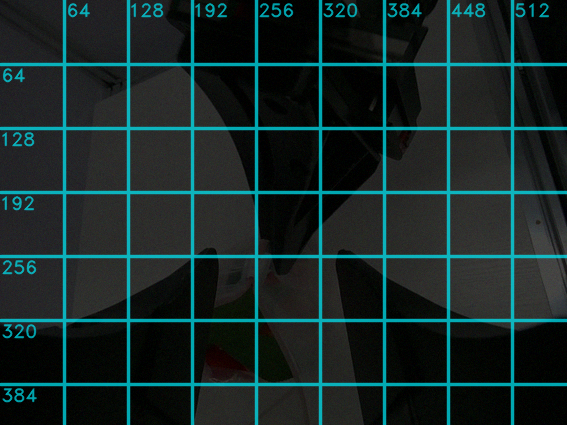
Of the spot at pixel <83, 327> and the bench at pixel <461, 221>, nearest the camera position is the spot at pixel <83, 327>.
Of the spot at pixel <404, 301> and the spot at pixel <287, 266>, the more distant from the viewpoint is the spot at pixel <287, 266>.
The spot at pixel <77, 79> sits 71.1 cm from the camera.
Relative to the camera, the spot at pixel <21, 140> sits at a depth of 58.9 cm.
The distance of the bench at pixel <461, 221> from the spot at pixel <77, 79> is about 76.6 cm.
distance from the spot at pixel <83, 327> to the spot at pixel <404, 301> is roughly 7.5 cm
